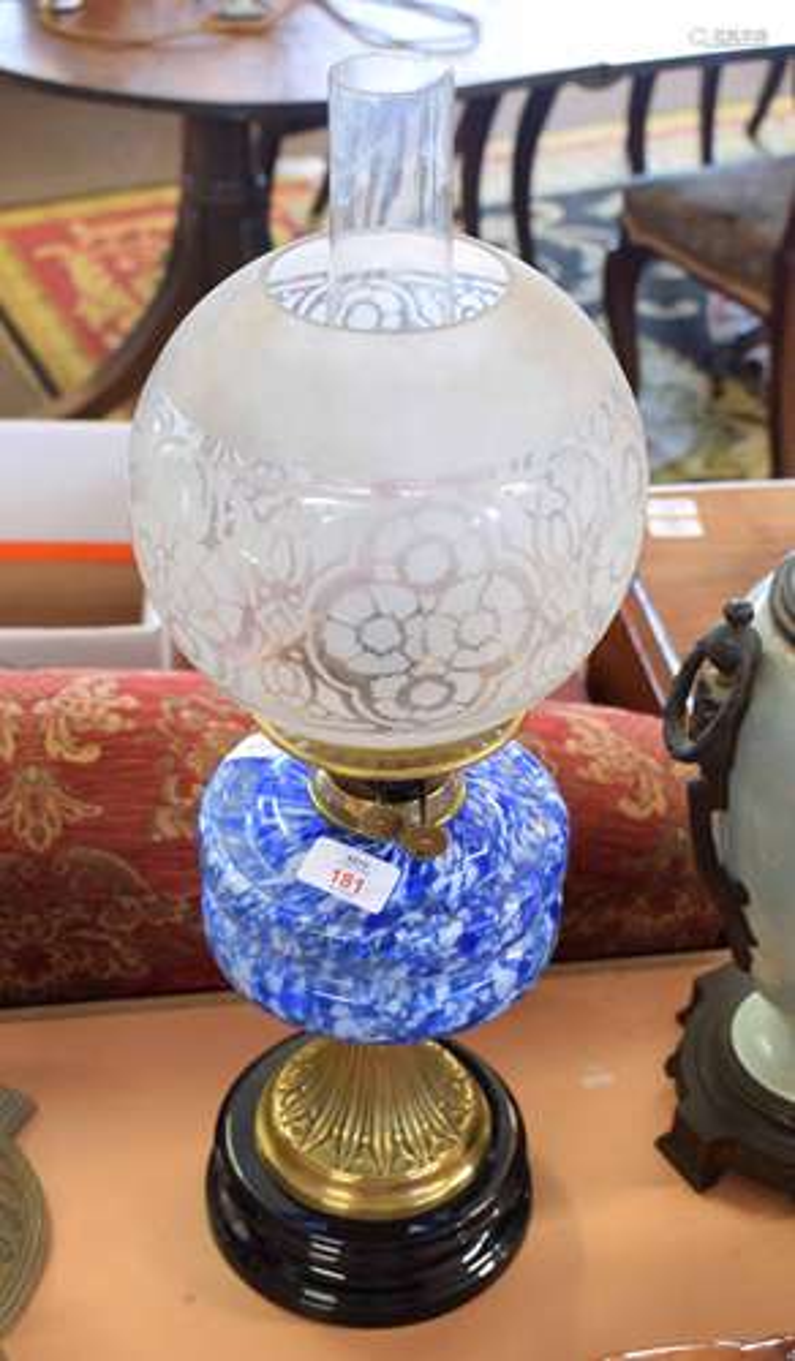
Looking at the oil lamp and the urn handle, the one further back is the urn handle.
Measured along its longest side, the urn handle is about 165 mm.
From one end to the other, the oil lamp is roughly 496 mm.
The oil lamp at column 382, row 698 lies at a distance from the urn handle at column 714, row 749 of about 240 mm.
